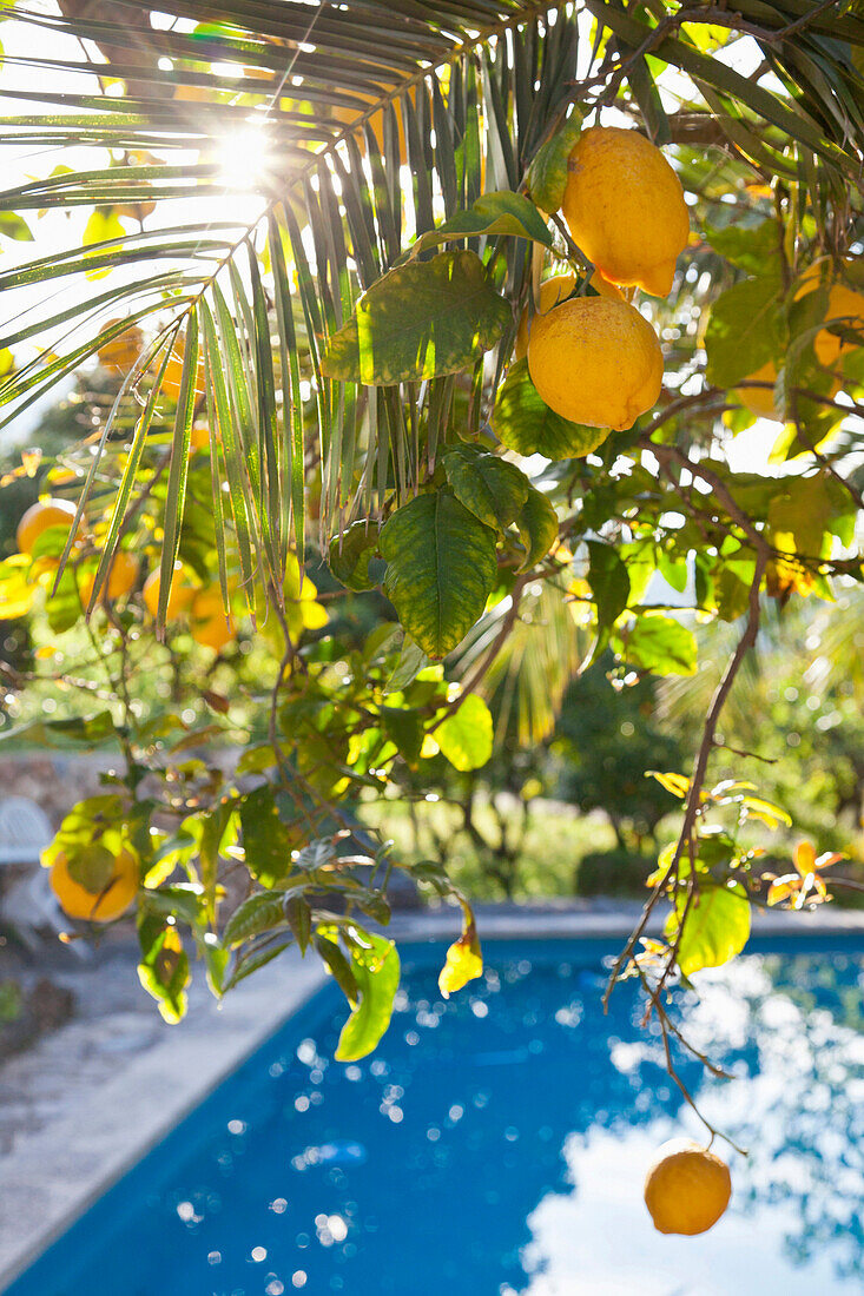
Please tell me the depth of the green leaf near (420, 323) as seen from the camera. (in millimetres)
779
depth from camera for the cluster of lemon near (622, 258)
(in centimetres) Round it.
82
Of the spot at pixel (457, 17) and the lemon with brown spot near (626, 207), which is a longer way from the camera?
spot at pixel (457, 17)
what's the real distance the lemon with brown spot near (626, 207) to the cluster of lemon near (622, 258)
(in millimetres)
27
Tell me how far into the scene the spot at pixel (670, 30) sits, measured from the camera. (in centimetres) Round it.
85
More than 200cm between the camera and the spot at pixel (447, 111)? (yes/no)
No
